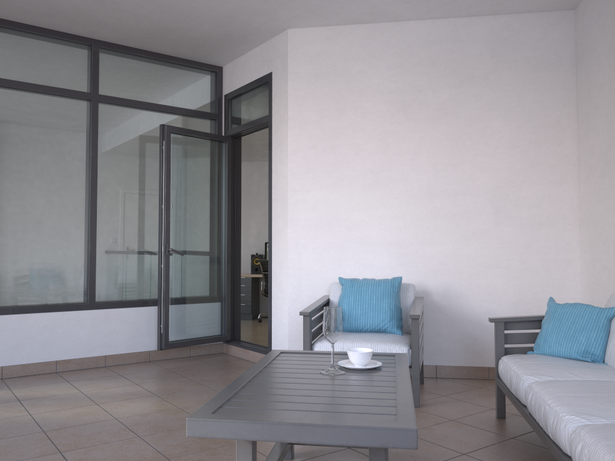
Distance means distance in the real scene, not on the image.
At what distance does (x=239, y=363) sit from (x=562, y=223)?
2.95 metres

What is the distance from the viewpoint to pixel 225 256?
5413 millimetres

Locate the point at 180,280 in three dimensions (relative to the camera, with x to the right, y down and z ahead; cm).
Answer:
(-116, 46, 507)

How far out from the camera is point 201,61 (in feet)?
18.1

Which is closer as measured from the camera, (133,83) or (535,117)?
(535,117)

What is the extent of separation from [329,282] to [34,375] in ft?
8.23

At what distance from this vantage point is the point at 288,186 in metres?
4.66

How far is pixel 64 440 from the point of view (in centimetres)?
293

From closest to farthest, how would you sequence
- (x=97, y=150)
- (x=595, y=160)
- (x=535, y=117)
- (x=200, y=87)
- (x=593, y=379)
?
1. (x=593, y=379)
2. (x=595, y=160)
3. (x=535, y=117)
4. (x=97, y=150)
5. (x=200, y=87)

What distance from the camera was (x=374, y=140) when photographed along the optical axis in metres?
4.56

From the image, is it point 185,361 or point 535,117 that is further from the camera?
point 185,361

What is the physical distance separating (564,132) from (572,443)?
10.0 ft

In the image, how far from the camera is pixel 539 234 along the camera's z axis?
4.33m

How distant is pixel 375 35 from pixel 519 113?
1.32 meters

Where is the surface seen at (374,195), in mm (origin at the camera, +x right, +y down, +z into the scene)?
(545, -284, 4545)

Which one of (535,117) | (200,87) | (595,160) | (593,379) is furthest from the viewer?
(200,87)

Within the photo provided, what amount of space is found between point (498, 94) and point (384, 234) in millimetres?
1433

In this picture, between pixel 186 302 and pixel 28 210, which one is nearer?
pixel 28 210

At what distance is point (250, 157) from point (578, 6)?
5.90m

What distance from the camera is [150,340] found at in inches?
200

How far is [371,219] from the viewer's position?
179 inches

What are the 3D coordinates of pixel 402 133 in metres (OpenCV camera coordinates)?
(0.78, -0.79, 4.53)

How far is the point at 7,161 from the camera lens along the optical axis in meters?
4.50
